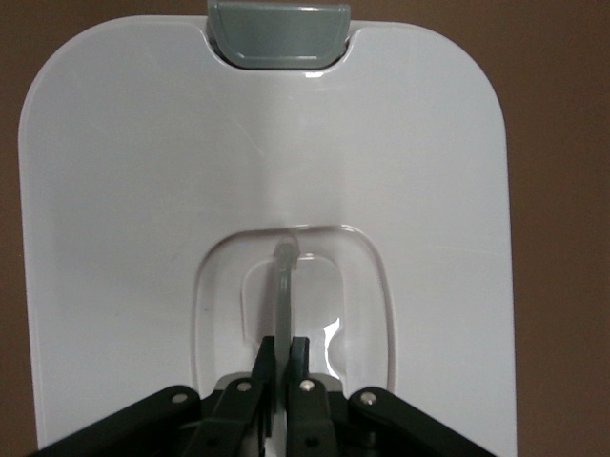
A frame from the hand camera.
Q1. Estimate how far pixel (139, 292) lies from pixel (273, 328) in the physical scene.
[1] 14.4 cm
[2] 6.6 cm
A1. [2] 6.6 cm

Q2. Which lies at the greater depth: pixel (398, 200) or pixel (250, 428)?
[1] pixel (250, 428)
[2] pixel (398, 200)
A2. [2] pixel (398, 200)

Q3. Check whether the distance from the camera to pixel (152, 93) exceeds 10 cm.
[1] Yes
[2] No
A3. [1] Yes

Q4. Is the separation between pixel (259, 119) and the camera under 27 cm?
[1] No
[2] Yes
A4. [2] Yes

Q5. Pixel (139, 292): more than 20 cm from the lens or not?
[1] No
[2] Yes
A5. [1] No

